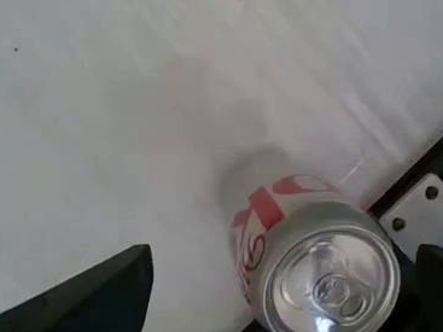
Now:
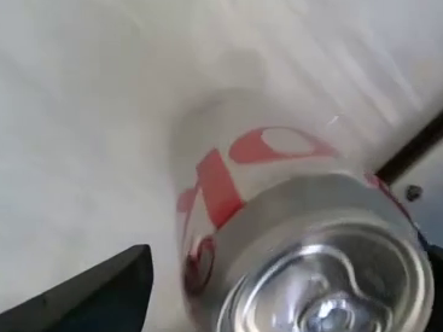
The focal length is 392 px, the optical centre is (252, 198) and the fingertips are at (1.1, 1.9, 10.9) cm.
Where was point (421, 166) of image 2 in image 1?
[403, 202]
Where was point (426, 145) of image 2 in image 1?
[406, 187]
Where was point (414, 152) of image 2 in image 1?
[397, 194]
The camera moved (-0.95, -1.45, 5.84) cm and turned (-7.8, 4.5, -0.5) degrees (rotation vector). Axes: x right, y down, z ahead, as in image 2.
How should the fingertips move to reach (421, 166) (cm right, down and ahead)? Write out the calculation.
In image 1: (403, 202)
Lens distortion: small
Without the rotation = (403, 202) rotated by (7.8, -4.5, 0.5) degrees = (370, 150)
Disparity in x = 370 - 421 = -51 px
Pixels from centre = 370 - 252 = 118 px
Depth = (focal length * move right - pixels from centre * move ahead) / disparity = (392 * (-0.95) - 118 * 5.84) / (-51) = (-372.4 - 689.12) / (-51) = -1061.52 / (-51) = 20.8 cm
Right of the camera = (x - centre x) * depth / focal length = (421 - 252) * 20.8 / 392 = 9.0 cm
Down from the camera = (y - centre y) * depth / focal length = (166 - 198) * 20.8 / 392 = -1.7 cm
Offset = (right, down, depth) - fingertips = (9.0, -1.7, 20.8) - (1.1, 1.9, 10.9) = (7.9, -3.6, 9.9) cm
Between the fingers? no
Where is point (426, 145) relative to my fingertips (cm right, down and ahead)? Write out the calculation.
In image 1: (406, 187)
Lens distortion: small
Without the rotation = (406, 187) rotated by (7.8, -4.5, 0.5) degrees = (373, 135)
Disparity in x = 373 - 426 = -53 px
Pixels from centre = 373 - 252 = 121 px
Depth = (focal length * move right - pixels from centre * move ahead) / disparity = (392 * (-0.95) - 121 * 5.84) / (-53) = (-372.4 - 706.64) / (-53) = -1079.04 / (-53) = 20.4 cm
Right of the camera = (x - centre x) * depth / focal length = (426 - 252) * 20.4 / 392 = 9.1 cm
Down from the camera = (y - centre y) * depth / focal length = (145 - 198) * 20.4 / 392 = -2.8 cm
Offset = (right, down, depth) - fingertips = (9.1, -2.8, 20.4) - (1.1, 1.9, 10.9) = (8.0, -4.7, 9.5) cm
Between the fingers? no
